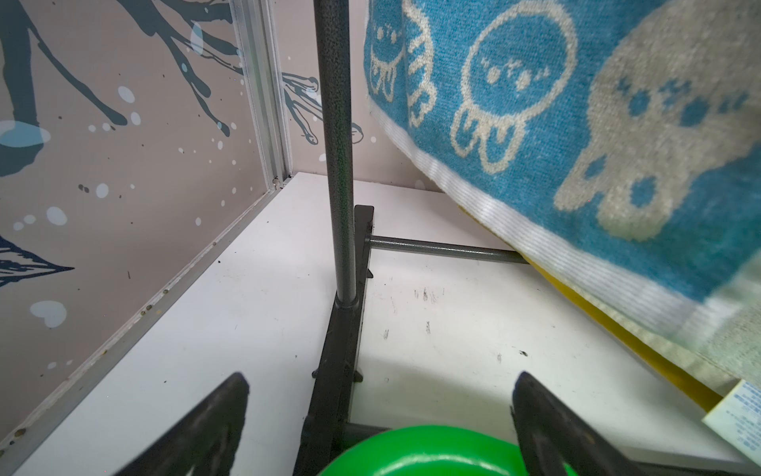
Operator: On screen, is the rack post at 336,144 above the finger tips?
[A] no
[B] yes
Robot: B
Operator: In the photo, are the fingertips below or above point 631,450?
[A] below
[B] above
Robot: B
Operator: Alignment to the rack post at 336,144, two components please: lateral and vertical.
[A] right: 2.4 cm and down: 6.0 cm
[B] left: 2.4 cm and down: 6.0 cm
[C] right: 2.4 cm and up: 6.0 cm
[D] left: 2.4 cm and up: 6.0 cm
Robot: D
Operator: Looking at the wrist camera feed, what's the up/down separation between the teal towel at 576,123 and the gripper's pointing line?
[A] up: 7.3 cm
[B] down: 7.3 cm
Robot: A
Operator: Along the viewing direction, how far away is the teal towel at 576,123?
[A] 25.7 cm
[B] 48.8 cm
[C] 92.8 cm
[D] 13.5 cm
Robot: D
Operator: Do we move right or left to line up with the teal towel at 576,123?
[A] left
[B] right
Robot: B
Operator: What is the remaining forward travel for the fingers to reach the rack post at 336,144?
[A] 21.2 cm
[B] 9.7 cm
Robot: B
